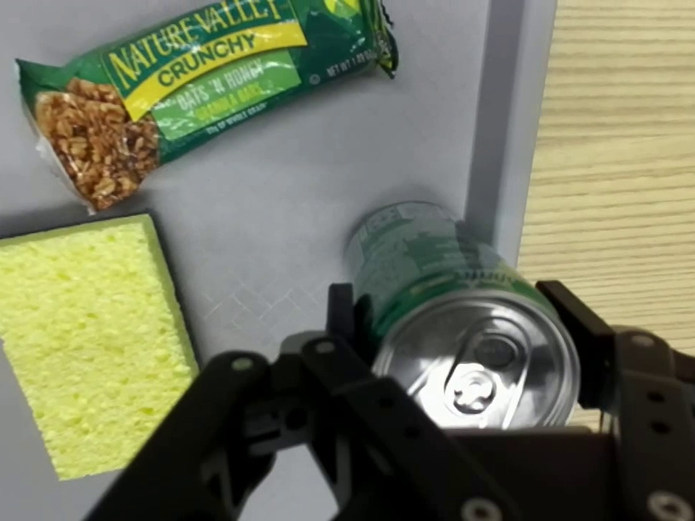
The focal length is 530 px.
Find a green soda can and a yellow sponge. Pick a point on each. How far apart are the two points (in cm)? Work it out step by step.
Green soda can: at (413, 254), depth: about 15.8 cm
Yellow sponge: at (87, 347), depth: about 21.6 cm
Offset across the image: about 13.2 cm
Depth offset = 21.6 - 15.8 = 5.8 cm
Total distance = sqrt(offset across the image^2 + depth offset^2) = sqrt(13.2^2 + 5.8^2) = 14.4 cm
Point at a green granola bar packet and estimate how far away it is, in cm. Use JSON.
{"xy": [208, 80], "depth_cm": 18.1}
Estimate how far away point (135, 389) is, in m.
0.224
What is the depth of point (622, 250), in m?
0.244
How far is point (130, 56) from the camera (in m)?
0.177
